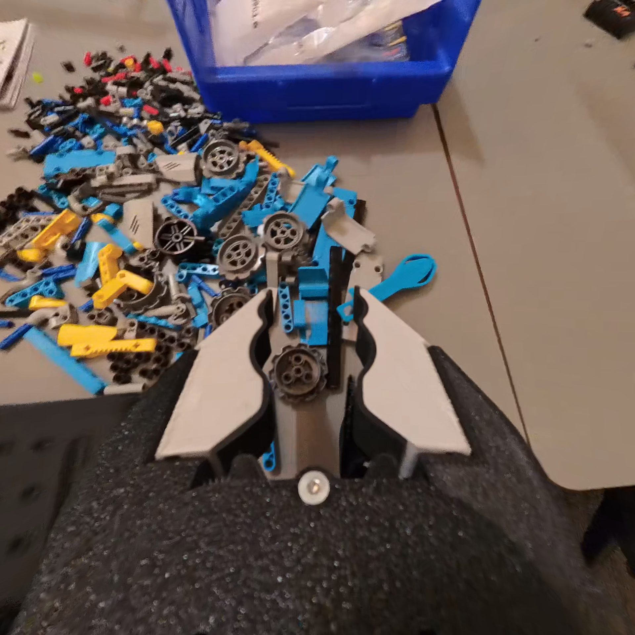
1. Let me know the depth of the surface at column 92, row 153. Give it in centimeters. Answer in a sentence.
The depth of the surface at column 92, row 153 is 23 cm.
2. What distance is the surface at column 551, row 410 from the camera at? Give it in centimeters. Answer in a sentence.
In camera coordinates, the surface at column 551, row 410 has a depth of 19 cm.
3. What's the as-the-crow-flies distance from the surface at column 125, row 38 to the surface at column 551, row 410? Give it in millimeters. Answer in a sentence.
The actual distance between the surface at column 125, row 38 and the surface at column 551, row 410 is close to 534 mm.
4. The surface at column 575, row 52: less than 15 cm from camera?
no
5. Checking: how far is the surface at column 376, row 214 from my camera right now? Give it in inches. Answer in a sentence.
The distance from the camera to the surface at column 376, row 214 is 9 in.
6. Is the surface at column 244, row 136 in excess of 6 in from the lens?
yes
